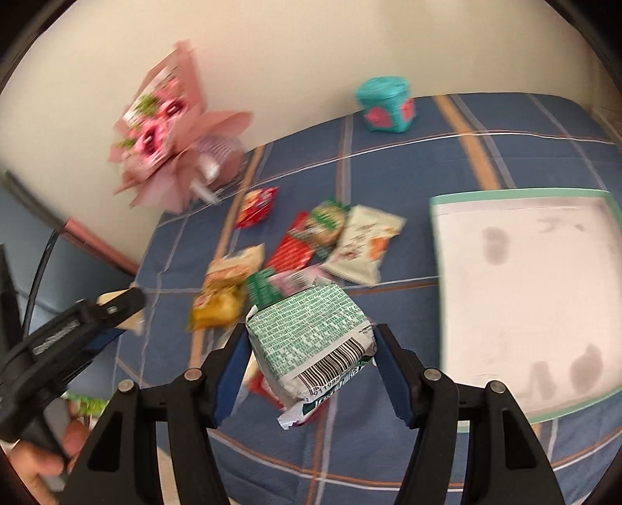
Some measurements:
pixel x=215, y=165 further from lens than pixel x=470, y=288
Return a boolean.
true
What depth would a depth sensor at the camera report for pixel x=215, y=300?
0.298 m
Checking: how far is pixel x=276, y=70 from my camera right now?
0.367 m
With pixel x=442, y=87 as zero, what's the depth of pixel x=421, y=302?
-0.107 m
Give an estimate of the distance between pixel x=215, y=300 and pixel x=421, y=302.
0.251 m
